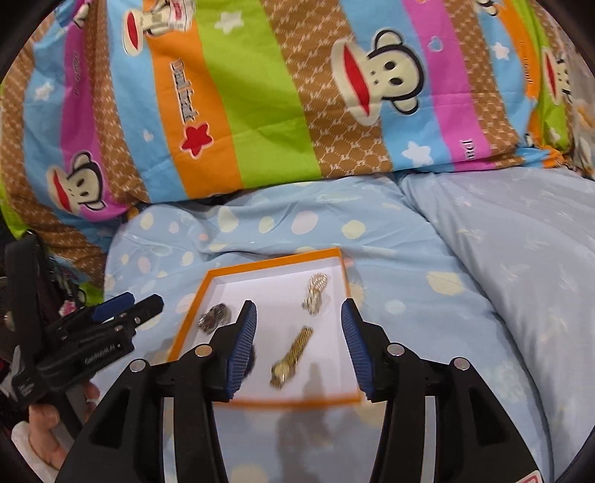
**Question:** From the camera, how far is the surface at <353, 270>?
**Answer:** The surface at <353, 270> sits about 30.1 centimeters away.

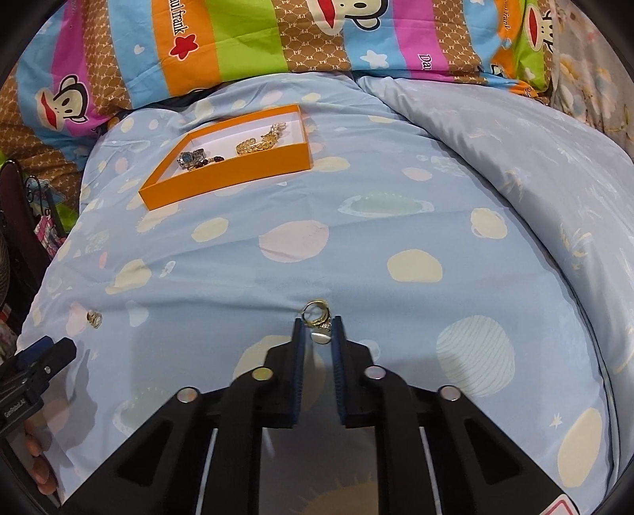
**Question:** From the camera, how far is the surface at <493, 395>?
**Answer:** The surface at <493, 395> sits about 8.7 centimeters away.

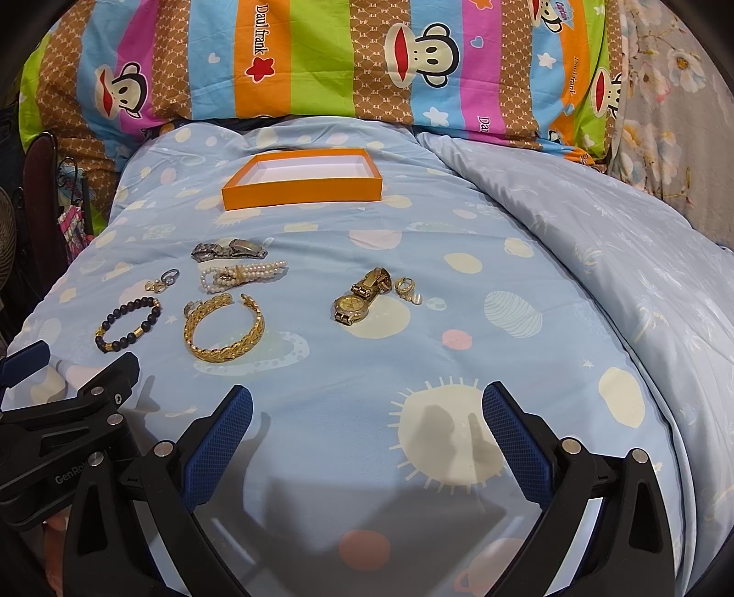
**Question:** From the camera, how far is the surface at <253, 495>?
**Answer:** The surface at <253, 495> sits about 10.1 centimeters away.

